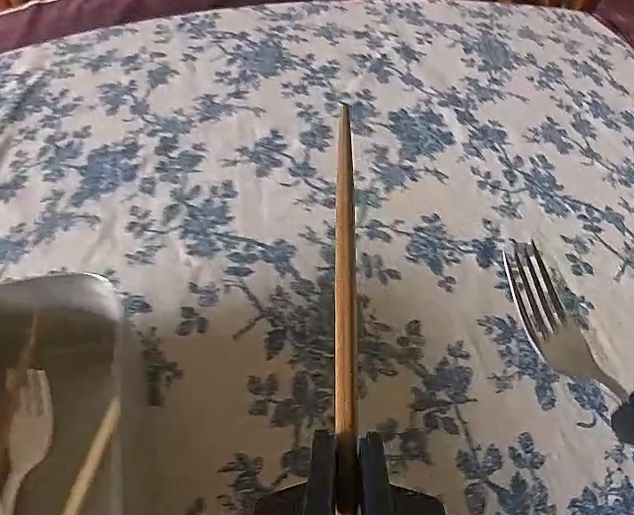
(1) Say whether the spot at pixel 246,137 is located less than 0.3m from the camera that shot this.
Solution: nope
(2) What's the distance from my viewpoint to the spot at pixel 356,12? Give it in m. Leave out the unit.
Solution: 0.565
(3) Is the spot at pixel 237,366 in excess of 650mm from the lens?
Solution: nope
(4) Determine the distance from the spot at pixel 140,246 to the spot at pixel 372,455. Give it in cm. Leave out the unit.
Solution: 24.6
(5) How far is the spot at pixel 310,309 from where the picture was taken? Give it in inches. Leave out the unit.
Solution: 11.2
